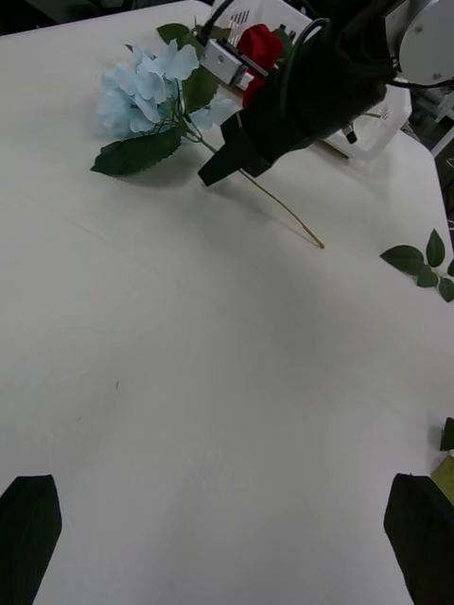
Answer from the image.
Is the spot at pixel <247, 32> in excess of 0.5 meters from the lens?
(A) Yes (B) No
A
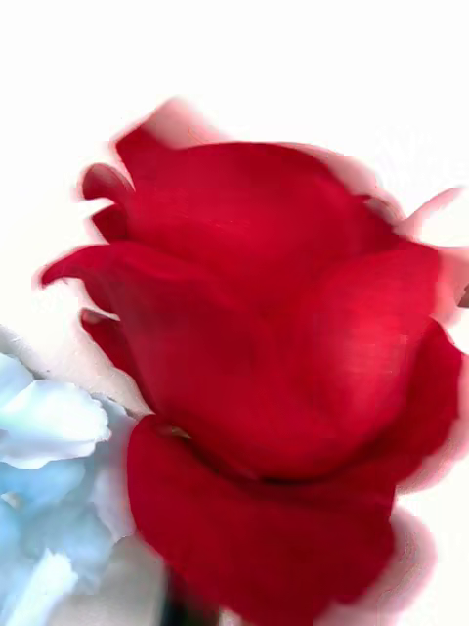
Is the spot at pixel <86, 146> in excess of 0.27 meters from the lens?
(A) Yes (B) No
B
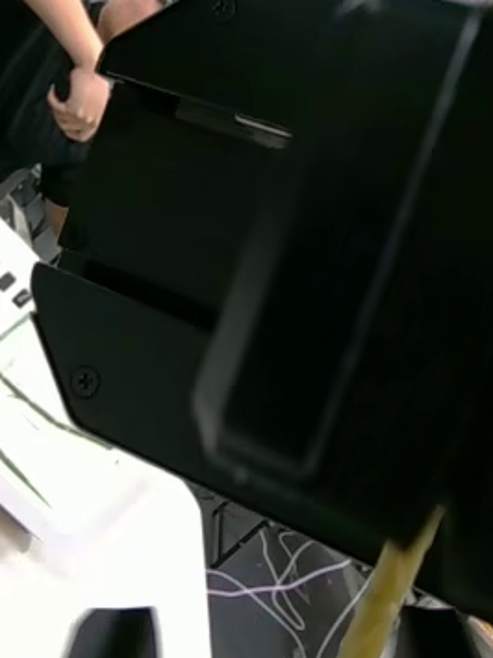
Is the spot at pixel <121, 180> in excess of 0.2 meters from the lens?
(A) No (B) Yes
A
